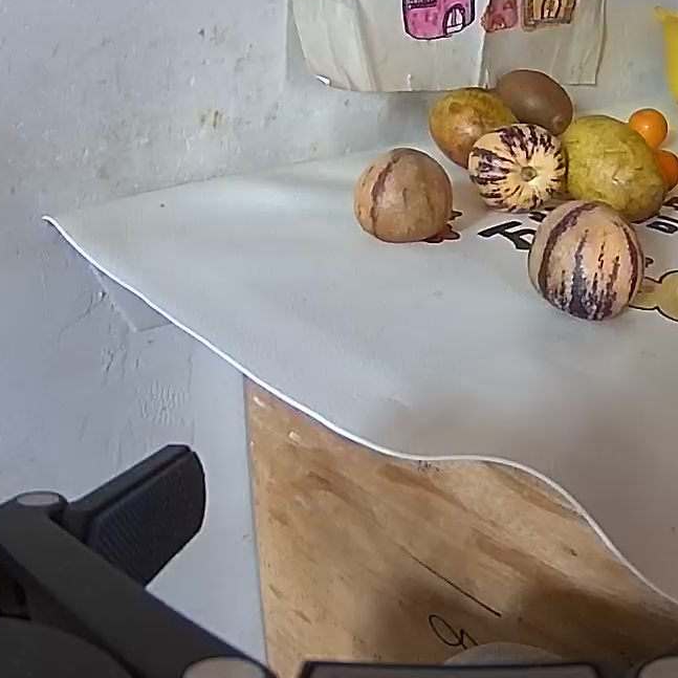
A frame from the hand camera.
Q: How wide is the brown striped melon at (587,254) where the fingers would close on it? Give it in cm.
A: approximately 4.7 centimeters
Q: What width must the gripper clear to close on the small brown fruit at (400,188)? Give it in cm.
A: approximately 4.6 centimeters
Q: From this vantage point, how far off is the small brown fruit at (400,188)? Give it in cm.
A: approximately 36.8 centimeters
